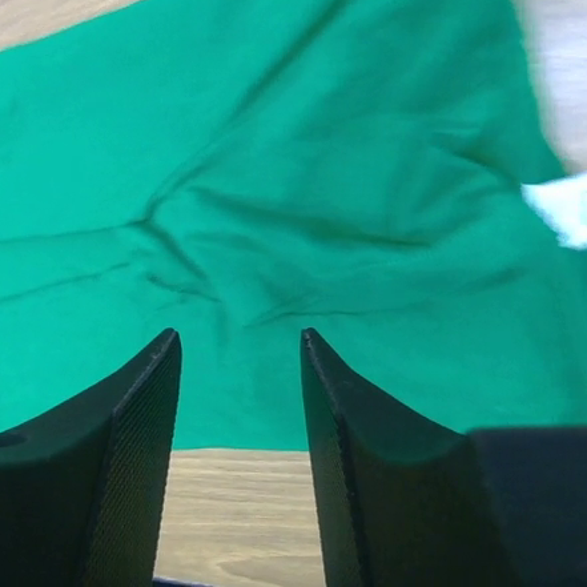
Tell me the sideways offset of the white tag at (573, 204) relative to the end effector. Answer in inches. Digits only. Use signs: + is right. -> 5.3
How deep is the green cloth at (262, 153) relative to the fingertips, in the gripper's pointing direction (inches)? Digits only. -> 4.7
Check whether the end effector's approach axis comes within 2 inches of the green cloth at (262, 153). -> yep
Measured only along the gripper's pointing direction, how far away from the fingertips is the white tag at (573, 204) (inches)? Digits only. -> 2.9
